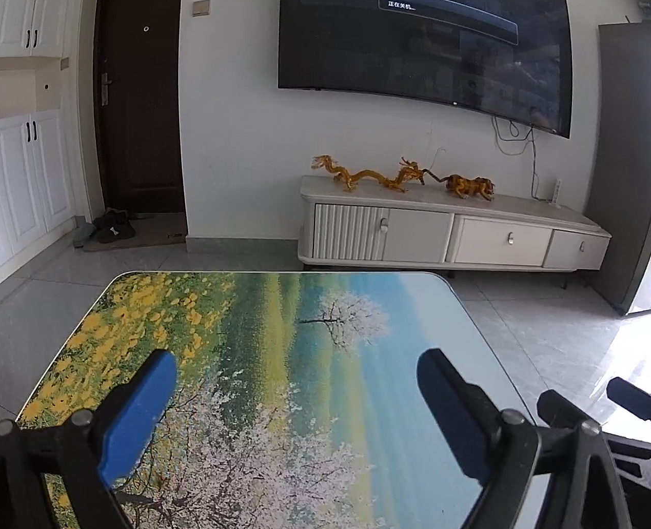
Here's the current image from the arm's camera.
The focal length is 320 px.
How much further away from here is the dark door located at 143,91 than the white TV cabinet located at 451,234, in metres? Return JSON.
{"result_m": 0.39}
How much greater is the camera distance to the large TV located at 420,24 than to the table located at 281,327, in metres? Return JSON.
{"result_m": 0.62}
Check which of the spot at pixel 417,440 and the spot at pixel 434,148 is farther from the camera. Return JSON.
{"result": "spot at pixel 434,148"}
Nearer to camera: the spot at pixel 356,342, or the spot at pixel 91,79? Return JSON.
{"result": "spot at pixel 356,342"}
